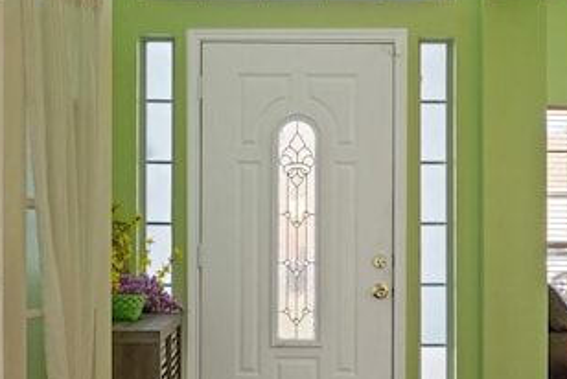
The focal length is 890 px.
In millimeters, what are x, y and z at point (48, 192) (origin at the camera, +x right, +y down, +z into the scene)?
(-821, 11, 3141)

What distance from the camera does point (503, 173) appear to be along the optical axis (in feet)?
14.9

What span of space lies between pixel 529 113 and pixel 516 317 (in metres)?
1.05

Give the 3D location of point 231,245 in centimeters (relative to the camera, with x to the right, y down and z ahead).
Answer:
(-27, 29, 462)

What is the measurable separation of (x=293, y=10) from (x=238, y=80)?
0.47 m

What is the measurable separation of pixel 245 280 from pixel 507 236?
1.36m

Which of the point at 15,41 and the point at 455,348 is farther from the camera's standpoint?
the point at 455,348

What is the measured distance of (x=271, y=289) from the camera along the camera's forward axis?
4606 mm

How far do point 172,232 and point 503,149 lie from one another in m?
1.76

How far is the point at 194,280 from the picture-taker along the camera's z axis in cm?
461

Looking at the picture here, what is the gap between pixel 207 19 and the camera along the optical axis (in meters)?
4.67

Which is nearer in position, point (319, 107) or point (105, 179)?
point (105, 179)

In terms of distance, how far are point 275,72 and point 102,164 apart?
145cm

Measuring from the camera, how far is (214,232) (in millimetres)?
4615

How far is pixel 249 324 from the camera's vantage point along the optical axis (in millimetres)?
4602

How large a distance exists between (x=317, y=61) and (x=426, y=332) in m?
1.53

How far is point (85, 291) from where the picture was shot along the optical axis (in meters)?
3.33

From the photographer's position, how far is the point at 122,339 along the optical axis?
3752mm

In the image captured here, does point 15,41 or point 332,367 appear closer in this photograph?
point 15,41

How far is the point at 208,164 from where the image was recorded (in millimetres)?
4626

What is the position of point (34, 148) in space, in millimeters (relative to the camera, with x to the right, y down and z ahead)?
(-854, -141, 3081)
